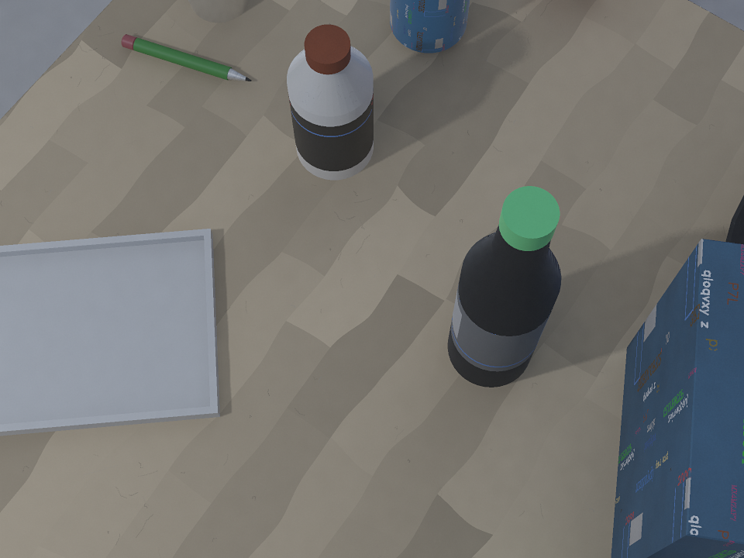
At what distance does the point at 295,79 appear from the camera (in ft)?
2.482

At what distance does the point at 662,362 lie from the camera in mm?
672

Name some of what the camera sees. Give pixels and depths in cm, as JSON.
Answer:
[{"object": "pen", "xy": [181, 58], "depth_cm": 87.6}]

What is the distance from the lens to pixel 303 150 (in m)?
0.824

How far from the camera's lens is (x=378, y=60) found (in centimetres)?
88.6

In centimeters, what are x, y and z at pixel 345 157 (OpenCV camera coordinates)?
(-1.9, -8.8, 81.7)

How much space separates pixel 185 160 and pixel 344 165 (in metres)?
0.125

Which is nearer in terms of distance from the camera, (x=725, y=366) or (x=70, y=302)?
(x=725, y=366)

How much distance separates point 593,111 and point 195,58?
0.311 meters

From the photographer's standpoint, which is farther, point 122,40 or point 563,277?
point 122,40

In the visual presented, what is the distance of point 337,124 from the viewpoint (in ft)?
2.522

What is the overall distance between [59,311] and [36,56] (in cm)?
129.5

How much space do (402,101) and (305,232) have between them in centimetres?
13.2

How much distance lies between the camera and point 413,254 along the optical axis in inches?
32.52

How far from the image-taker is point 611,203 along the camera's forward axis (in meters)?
0.840

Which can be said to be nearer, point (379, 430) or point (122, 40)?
point (379, 430)

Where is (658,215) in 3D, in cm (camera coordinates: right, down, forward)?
(21.3, -4.7, 83.6)

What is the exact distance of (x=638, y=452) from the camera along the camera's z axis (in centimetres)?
70.5
